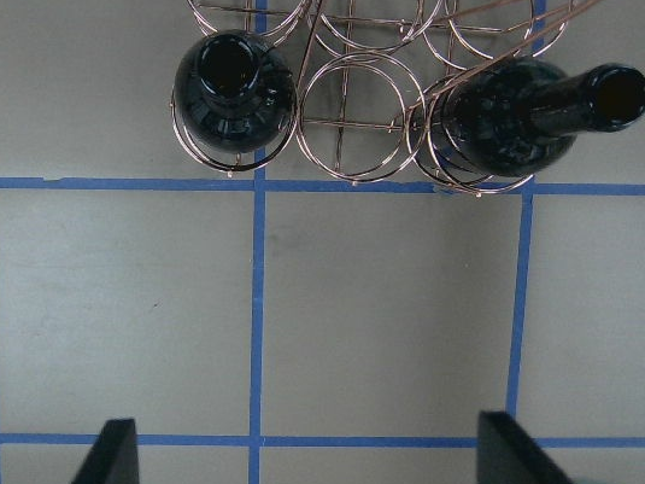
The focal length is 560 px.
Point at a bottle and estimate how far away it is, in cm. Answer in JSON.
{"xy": [233, 88], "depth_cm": 23.4}
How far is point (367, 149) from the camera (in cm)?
49.1
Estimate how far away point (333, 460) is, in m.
0.526
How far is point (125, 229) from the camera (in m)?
0.498
